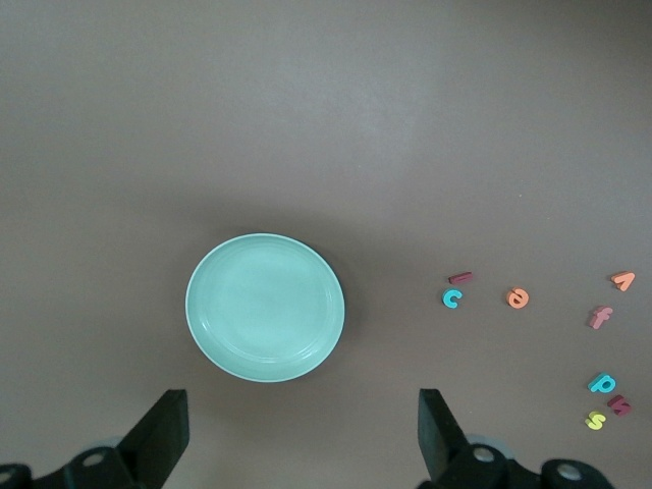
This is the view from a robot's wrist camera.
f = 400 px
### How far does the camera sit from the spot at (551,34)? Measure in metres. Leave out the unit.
0.440

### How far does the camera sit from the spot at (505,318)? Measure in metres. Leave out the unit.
0.520

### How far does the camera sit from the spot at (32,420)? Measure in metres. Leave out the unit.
0.553

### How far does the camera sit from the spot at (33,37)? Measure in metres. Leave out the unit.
0.440

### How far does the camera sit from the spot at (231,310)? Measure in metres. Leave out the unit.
0.509

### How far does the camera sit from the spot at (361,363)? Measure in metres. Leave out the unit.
0.534

